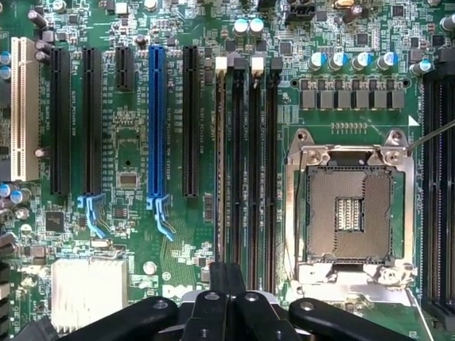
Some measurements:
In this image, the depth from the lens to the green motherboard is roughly 20 centimetres.
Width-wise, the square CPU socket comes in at 5 centimetres.
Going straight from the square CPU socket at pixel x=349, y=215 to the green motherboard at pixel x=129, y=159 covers 14 centimetres.
